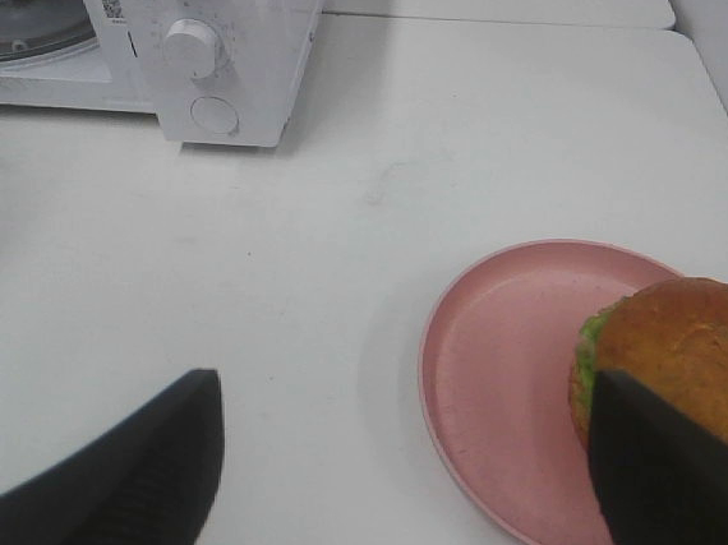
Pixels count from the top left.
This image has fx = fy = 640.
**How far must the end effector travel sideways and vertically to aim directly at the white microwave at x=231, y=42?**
118 millimetres left, 45 millimetres up

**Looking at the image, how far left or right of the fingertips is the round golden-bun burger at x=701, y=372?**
127 millimetres right

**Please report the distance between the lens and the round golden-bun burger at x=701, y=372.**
274 millimetres

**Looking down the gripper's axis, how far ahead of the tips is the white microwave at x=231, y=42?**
375 millimetres

